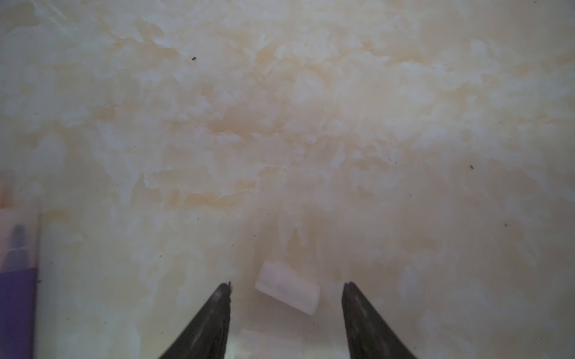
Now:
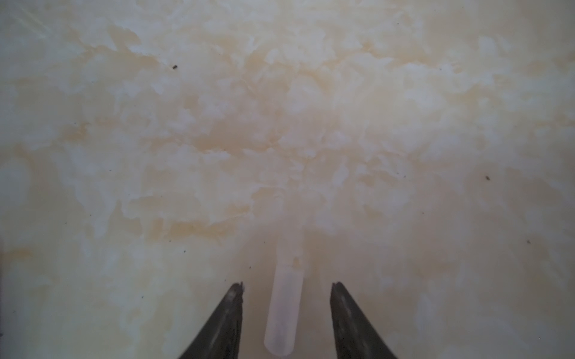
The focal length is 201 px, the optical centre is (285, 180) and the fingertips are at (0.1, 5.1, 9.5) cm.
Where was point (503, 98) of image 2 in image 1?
[490, 96]
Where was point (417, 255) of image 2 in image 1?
[404, 232]
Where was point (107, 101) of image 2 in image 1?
[133, 87]
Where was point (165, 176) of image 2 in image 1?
[182, 154]
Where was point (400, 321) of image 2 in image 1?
[386, 290]
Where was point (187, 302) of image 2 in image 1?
[199, 262]
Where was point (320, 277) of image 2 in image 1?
[316, 247]
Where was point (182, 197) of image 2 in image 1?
[197, 172]
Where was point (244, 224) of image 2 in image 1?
[251, 198]
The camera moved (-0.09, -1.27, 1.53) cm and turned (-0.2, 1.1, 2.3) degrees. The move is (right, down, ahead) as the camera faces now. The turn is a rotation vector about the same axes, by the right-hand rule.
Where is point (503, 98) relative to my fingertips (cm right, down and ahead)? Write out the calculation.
Match in image 1: (490, 96)
Lens distortion: small
Corrected for the turn = (490, 96) rotated by (0.2, -1.1, -2.3) degrees = (479, 89)
Parallax in x = 479 - 503 = -24 px
Pixels from centre = 479 - 285 = 194 px
Depth = (focal length × move right - pixels from centre × move ahead) / parallax = (201 × (-0.09) - 194 × 1.53) / (-24) = (-18.09 - 296.82) / (-24) = -314.91 / (-24) = 13.1 cm
Right of the camera ≈ 14.3 cm
Down from the camera ≈ -5.0 cm
Offset = (right, down, depth) - fingertips = (14.3, -5.0, 13.1) - (0.1, 5.1, 9.5) = (14.2, -10.1, 3.6) cm
Between the fingers? no
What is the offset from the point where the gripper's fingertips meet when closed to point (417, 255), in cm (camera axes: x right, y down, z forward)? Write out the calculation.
Match in image 1: (404, 232)
Lens distortion: small
Corrected for the turn = (404, 232) rotated by (0.2, -1.1, -2.3) degrees = (401, 226)
Parallax in y = 226 - 255 = -29 px
Pixels from centre = 226 - 180 = 46 px
Depth = (focal length × move down - pixels from centre × move ahead) / parallax = (201 × (-1.27) - 46 × 1.53) / (-29) = (-255.27 - 70.38) / (-29) = -325.65 / (-29) = 11.2 cm
Right of the camera ≈ 7.4 cm
Down from the camera ≈ 3.9 cm
Offset = (right, down, depth) - fingertips = (7.4, 3.9, 11.2) - (0.1, 5.1, 9.5) = (7.3, -1.2, 1.7) cm
Between the fingers? no
